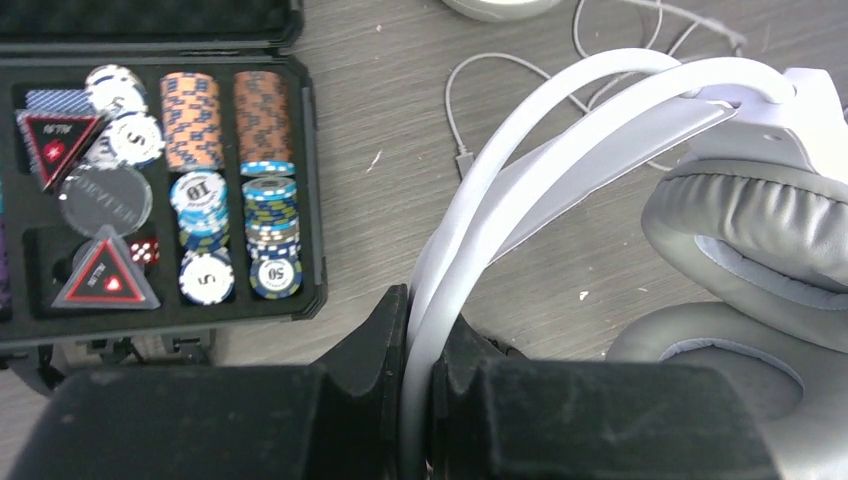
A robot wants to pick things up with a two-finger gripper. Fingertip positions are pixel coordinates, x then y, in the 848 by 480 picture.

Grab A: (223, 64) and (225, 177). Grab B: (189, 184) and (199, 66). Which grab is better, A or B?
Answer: B

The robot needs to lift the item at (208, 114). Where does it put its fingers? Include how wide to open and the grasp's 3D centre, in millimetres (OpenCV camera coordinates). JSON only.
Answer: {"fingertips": [[184, 67], [200, 180]], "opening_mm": 86, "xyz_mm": [-174, -89, 323]}

